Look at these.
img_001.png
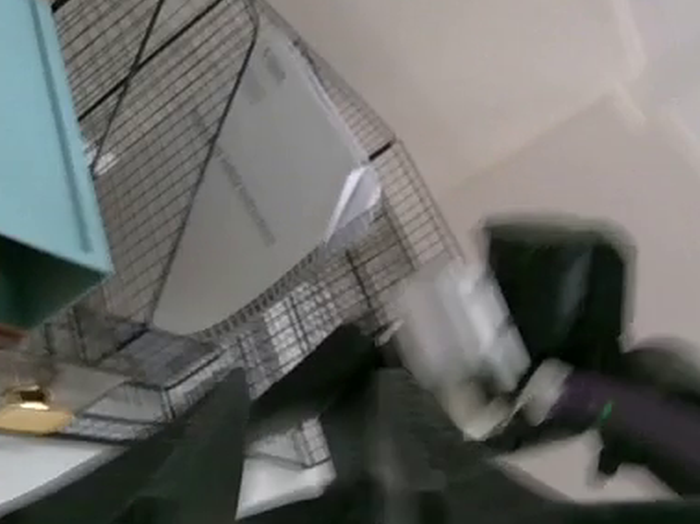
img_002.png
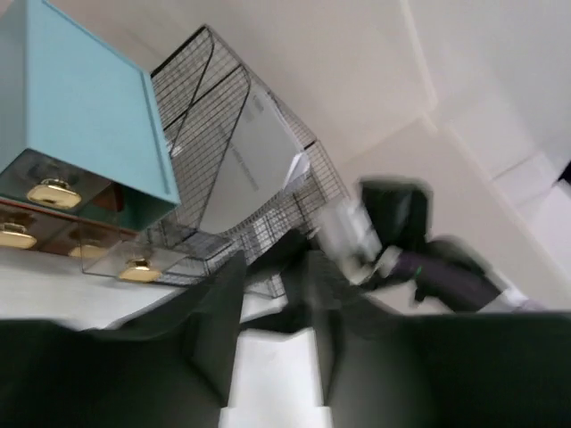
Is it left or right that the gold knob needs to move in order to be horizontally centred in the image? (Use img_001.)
Right.
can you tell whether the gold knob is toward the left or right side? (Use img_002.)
Left.
